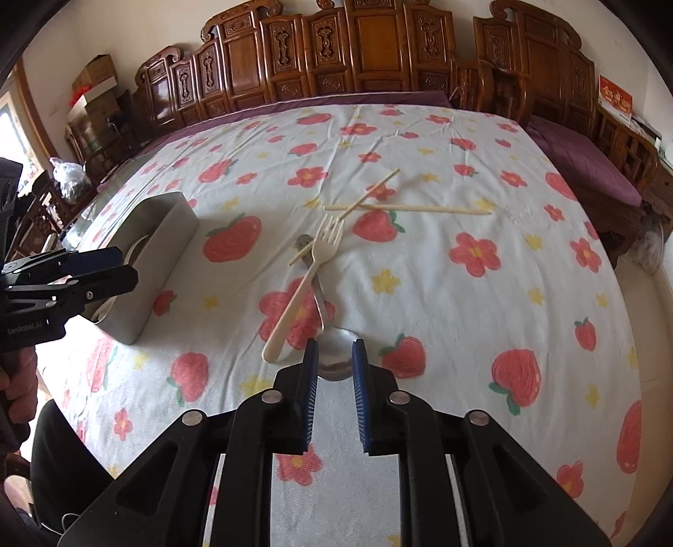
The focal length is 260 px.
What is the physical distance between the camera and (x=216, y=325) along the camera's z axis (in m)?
0.227

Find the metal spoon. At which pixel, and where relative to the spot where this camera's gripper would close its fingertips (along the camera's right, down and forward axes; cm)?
(332,354), offset (-0.3, 1.3, 5.0)

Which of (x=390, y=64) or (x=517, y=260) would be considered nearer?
(x=517, y=260)

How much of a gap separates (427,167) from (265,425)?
14.33 inches

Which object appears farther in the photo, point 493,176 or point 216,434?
point 493,176

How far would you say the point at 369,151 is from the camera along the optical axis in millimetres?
366

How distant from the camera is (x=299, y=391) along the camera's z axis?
8.2 centimetres

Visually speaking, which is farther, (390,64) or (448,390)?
(390,64)

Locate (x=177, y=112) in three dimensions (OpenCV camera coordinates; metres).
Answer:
(-1.032, -1.128, 1.184)

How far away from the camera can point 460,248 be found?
236 mm

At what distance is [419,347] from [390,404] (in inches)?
4.92

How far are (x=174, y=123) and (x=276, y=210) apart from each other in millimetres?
1690

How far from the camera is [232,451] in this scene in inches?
2.04

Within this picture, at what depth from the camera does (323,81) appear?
969mm

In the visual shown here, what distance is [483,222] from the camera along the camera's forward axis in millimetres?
252

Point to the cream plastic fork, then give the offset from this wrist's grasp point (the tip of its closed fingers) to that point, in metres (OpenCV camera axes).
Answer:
(305, 282), offset (-0.027, -0.038, 0.099)

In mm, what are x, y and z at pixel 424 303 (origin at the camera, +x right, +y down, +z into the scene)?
(75, 16, 209)

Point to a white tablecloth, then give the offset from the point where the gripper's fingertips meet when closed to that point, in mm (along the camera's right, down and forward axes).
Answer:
(462, 295), offset (110, -27, 77)

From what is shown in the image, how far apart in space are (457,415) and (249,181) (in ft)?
1.313

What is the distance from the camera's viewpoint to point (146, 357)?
0.215 m
